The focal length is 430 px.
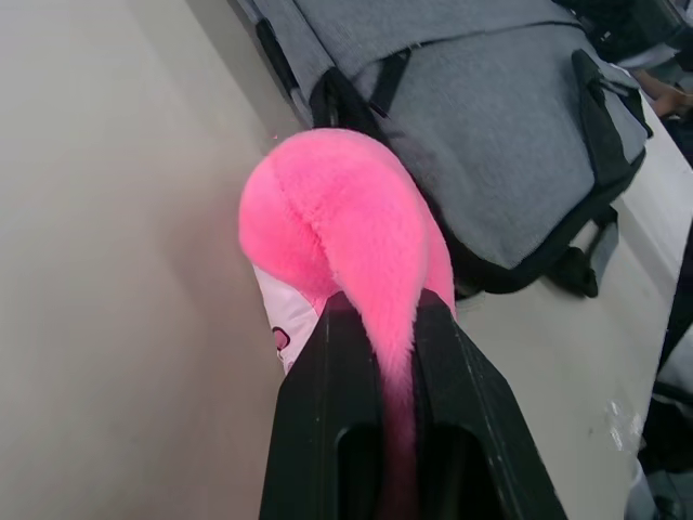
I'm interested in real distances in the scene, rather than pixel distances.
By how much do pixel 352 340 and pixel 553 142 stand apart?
0.531 ft

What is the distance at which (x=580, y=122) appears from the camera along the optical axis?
20.3 centimetres

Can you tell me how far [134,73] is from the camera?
14.6cm

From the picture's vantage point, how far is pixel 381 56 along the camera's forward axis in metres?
0.157

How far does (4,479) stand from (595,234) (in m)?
0.302

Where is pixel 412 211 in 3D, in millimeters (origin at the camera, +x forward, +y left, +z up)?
(82, -12, 9)

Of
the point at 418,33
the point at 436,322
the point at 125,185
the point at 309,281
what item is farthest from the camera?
the point at 418,33

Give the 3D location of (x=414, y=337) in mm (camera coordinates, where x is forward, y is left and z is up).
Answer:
(67, -10, -12)

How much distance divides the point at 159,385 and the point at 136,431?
1.1 cm

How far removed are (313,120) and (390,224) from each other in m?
0.098

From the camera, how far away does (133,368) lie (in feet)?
0.343

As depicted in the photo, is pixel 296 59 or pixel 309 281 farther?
pixel 296 59

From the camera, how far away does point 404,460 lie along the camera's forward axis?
63 mm

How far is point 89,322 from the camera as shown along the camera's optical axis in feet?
0.342

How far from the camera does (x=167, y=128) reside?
0.469 feet

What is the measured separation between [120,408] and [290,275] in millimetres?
52

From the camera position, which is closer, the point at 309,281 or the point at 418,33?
the point at 309,281

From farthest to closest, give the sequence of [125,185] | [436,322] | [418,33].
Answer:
[418,33] > [125,185] > [436,322]

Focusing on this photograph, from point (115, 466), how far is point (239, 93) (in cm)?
13.3

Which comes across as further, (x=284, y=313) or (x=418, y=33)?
(x=418, y=33)

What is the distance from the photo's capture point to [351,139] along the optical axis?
0.096 m

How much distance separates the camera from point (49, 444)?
0.091 meters

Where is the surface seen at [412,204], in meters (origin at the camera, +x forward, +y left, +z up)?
(0.084, -0.012, 0.011)
